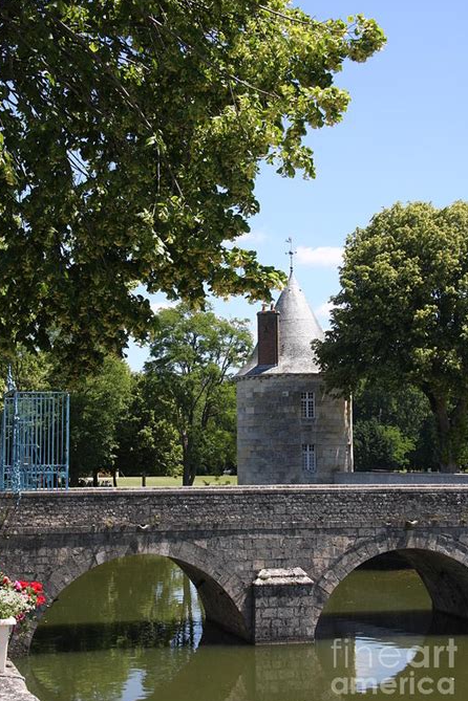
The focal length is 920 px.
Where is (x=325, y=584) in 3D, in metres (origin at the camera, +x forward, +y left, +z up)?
(17.61, -1.76, -4.48)

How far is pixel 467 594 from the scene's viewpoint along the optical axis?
2003 cm

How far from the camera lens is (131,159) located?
8618mm

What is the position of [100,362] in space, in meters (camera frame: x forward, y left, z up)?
(10.18, 1.48, -0.13)

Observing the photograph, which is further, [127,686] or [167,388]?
[167,388]

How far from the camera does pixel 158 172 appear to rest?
8665 millimetres

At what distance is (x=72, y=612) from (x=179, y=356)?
1971cm

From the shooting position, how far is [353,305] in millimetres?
28137

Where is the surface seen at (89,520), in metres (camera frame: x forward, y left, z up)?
(16.69, 2.62, -3.08)

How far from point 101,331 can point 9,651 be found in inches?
343

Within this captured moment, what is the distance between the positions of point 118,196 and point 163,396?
109 ft

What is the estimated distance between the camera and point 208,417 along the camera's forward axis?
4241 centimetres

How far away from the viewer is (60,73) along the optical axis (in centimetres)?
899

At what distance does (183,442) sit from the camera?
42284 millimetres

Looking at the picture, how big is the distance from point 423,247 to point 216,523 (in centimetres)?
1367

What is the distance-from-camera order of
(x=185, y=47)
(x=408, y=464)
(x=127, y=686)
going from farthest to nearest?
(x=408, y=464) → (x=127, y=686) → (x=185, y=47)

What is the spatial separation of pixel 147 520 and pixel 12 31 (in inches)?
404

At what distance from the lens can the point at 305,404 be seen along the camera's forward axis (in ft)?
91.2

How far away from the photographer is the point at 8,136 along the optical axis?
8.58 meters

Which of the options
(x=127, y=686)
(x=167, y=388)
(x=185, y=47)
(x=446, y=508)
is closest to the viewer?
(x=185, y=47)

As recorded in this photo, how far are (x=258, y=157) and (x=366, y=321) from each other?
19138 mm

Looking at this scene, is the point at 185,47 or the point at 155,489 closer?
the point at 185,47

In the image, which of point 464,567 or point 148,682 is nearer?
point 148,682
